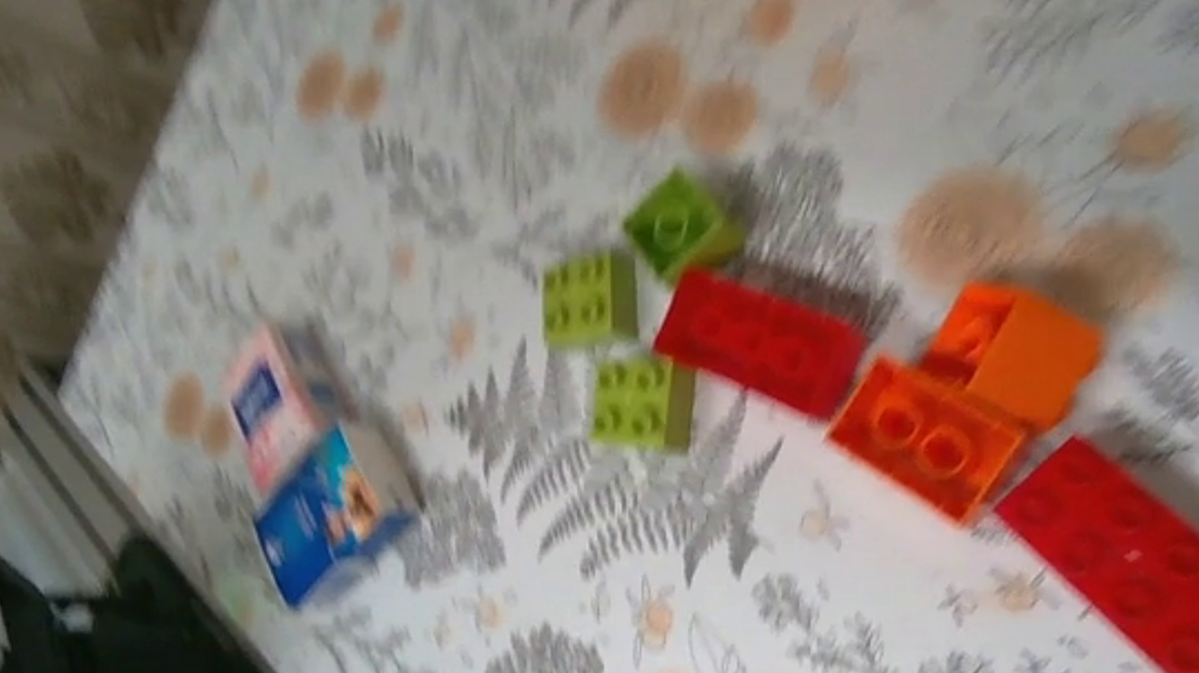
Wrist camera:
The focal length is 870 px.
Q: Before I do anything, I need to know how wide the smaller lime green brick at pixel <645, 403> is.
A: ~4 centimeters
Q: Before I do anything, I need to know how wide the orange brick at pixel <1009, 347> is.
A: ~4 centimeters
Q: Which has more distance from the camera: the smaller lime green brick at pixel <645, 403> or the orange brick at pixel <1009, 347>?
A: the smaller lime green brick
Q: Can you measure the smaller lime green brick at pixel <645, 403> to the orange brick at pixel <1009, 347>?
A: ~12 centimeters
